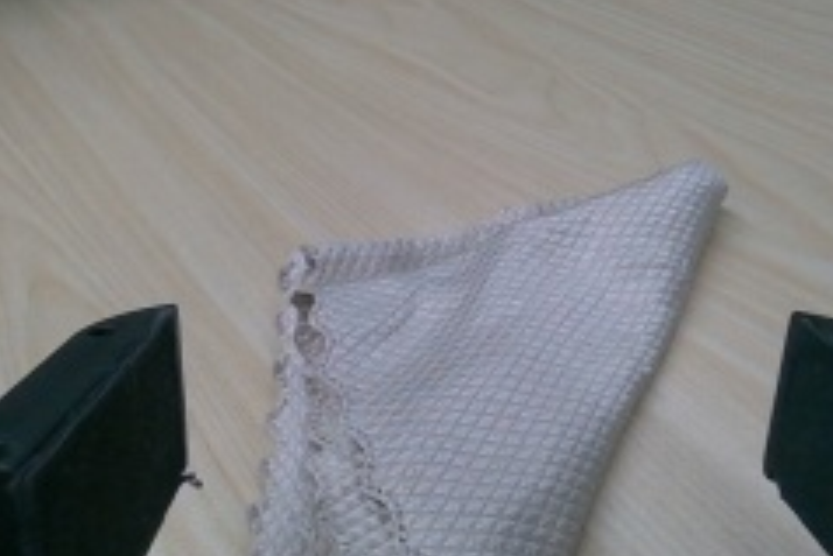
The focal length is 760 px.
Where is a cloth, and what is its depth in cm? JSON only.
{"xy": [484, 431], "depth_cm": 14.4}
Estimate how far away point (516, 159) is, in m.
0.24
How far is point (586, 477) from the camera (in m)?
0.14
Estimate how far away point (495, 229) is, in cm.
19.8
